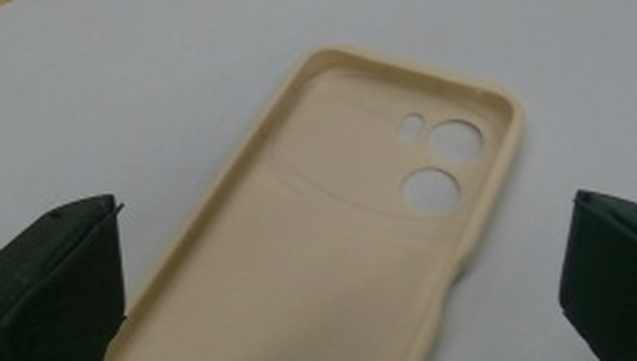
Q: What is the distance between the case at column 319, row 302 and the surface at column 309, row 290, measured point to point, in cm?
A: 0.5 centimetres
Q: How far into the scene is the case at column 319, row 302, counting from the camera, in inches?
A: 6.2 inches
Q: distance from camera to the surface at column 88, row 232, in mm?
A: 81 millimetres
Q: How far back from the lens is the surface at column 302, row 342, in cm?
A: 15.1 centimetres
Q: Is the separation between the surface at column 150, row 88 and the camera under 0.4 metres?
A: yes
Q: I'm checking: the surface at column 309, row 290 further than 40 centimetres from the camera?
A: no
